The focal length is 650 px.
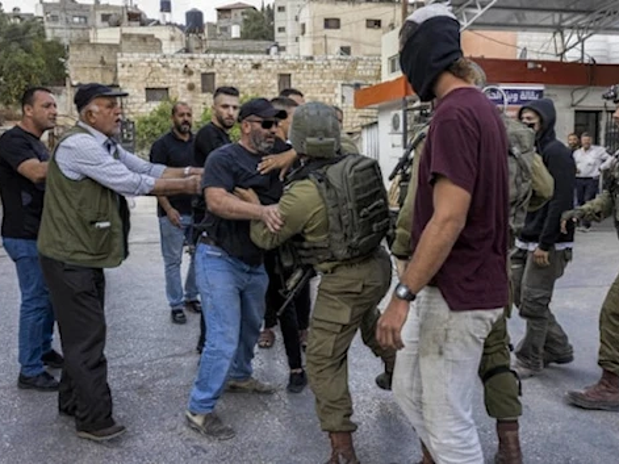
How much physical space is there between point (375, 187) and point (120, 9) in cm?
7360

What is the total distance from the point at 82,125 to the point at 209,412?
169 centimetres

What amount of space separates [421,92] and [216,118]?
10.2 ft

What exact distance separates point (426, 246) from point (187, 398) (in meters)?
2.39

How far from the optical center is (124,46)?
121ft

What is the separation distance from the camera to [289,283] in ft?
11.4

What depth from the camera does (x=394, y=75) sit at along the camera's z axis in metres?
16.8

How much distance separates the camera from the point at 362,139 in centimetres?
2078

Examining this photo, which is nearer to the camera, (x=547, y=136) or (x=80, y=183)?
(x=80, y=183)

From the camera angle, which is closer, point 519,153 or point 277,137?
point 519,153

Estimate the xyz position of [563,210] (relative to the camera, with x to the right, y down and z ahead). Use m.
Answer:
(1.64, -0.14, 4.11)

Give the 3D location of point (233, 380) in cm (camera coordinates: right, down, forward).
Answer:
(-48, 94, 411)

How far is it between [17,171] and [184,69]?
2996 cm

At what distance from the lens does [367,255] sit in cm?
315

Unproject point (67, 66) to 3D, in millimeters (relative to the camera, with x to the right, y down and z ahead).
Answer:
(-14409, -9880, 39073)

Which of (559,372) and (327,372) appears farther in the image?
(559,372)

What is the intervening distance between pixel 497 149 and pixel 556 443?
190 centimetres

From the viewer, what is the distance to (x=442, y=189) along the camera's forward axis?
7.06 feet

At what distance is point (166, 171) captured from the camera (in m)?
3.93

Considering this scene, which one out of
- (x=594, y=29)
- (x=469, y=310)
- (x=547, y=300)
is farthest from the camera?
(x=594, y=29)

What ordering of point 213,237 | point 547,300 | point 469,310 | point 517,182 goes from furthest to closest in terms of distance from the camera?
point 547,300 → point 213,237 → point 517,182 → point 469,310

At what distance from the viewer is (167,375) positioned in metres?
4.42

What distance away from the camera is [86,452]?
3352 mm
